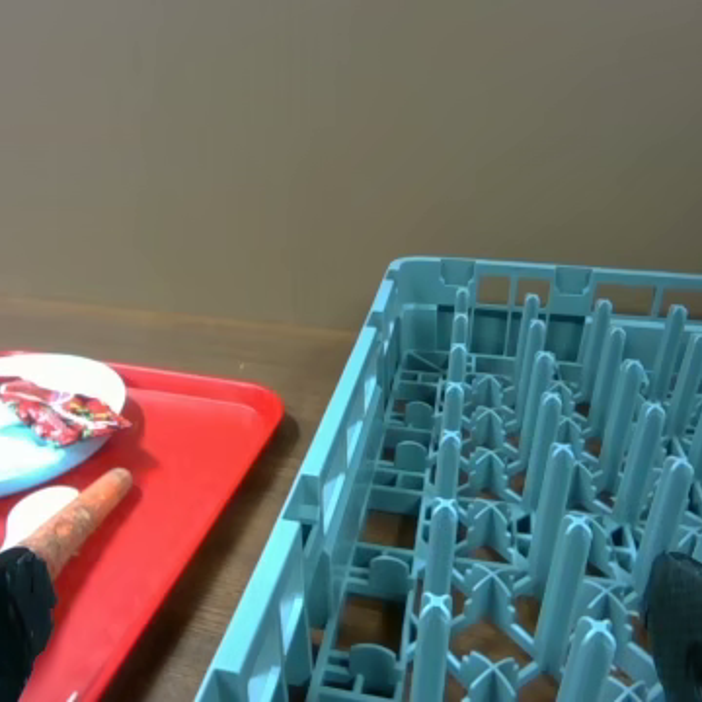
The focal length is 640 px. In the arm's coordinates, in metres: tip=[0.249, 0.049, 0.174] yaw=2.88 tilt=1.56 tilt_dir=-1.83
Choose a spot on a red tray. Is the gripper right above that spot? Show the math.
Red tray: pixel (205, 420)
Going straight down, the gripper lands: below the picture
Error right in the picture ≈ -0.105 m
Error up in the picture ≈ 0.343 m
Picture right, in the arm's axes = (cos(yaw), sin(yaw)) = (cos(2.88), sin(2.88)) = (-0.966, 0.259)
Picture up, in the arm's axes = (-sin(yaw), cos(yaw)) = (-0.259, -0.966)
Move = error right × picture right + error up × picture up = -0.105 × (-0.966, 0.259) + 0.343 × (-0.259, -0.966) = (0.013, -0.359) m
Goal = tip + move = (0.249, 0.049) + (0.013, -0.359) = (0.262, -0.310) m
Length of the move = √(0.013² + (-0.359)²) = 0.359 m
Lined up (within 0.02 m)? 0.359 ≥ 0.02, so no
